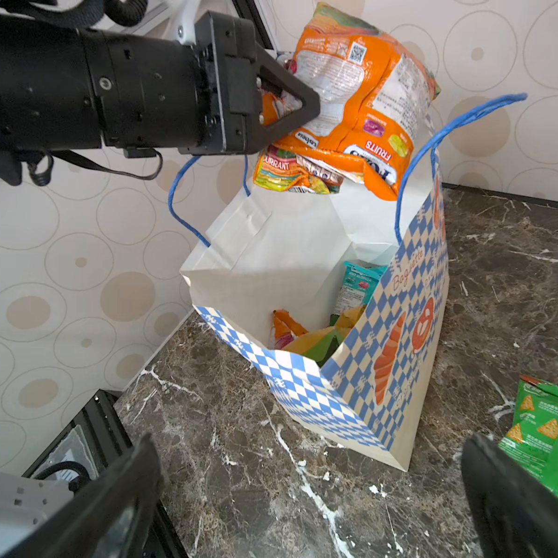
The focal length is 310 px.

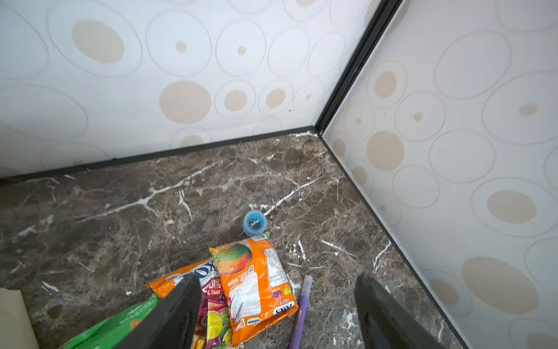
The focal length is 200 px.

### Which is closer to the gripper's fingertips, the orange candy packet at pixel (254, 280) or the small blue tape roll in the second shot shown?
orange candy packet

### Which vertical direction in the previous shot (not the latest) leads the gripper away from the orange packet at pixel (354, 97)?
down

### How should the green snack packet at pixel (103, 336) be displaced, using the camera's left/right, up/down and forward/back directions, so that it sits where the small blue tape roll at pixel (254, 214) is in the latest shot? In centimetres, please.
right 17.2, then up 11.1, then forward 16.7

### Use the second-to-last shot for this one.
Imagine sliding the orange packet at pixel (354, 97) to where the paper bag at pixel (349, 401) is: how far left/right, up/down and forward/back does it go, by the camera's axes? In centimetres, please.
left 0.6, then down 20.9, then back 2.1

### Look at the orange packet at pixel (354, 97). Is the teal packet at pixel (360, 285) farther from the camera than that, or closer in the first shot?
farther

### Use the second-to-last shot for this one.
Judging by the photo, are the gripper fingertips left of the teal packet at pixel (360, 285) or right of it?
left

